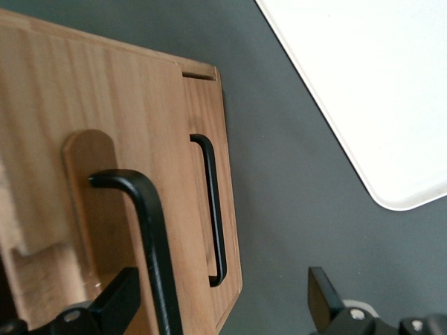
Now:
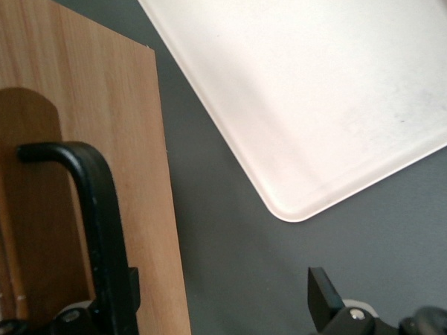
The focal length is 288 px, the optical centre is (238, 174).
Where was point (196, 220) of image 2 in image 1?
[290, 205]
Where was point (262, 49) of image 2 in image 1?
[381, 31]
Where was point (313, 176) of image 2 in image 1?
[424, 165]
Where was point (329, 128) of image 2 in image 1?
out of view
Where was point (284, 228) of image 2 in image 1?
[386, 216]
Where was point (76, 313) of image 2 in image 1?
on the gripper
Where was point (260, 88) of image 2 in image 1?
[375, 74]
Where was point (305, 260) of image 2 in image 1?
[404, 248]
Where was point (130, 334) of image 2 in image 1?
on the gripper
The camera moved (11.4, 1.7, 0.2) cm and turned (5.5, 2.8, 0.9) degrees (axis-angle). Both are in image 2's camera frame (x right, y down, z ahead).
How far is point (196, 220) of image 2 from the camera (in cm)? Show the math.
Same point in image 1: (290, 205)
Lens distortion: small
With the camera's turn undone = (290, 205) rotated by (-5.5, -2.8, -0.9) degrees = (277, 232)
Disparity in x = 277 - 196 = 81 px
Pixels from centre = 277 - 238 = 39 px
Depth = (focal length × move right - pixels from centre × move ahead) / disparity = (288 × 11.4 - 39 × 0.2) / 81 = (3283.2 - 7.8) / 81 = 3275.4 / 81 = 40.4 cm
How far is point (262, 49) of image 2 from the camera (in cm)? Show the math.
Same point in image 1: (381, 31)
Lens distortion: small
With the camera's turn undone = (381, 31) rotated by (-5.5, -2.8, -0.9) degrees = (357, 65)
Disparity in x = 357 - 262 = 95 px
Pixels from centre = 357 - 238 = 119 px
Depth = (focal length × move right - pixels from centre × move ahead) / disparity = (288 × 11.4 - 119 × 0.2) / 95 = (3283.2 - 23.8) / 95 = 3259.4 / 95 = 34.3 cm
